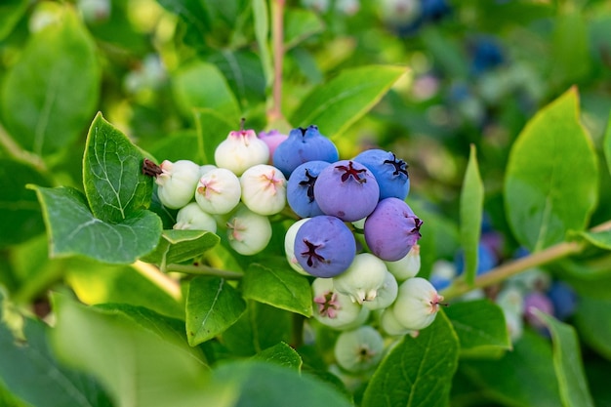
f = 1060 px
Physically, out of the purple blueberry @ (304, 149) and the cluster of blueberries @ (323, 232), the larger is the cluster of blueberries.
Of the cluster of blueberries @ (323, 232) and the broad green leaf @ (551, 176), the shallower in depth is the cluster of blueberries.
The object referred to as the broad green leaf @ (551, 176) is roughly 5 cm long.
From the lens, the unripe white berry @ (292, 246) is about 25 cm away.
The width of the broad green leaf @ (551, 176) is 3 cm.
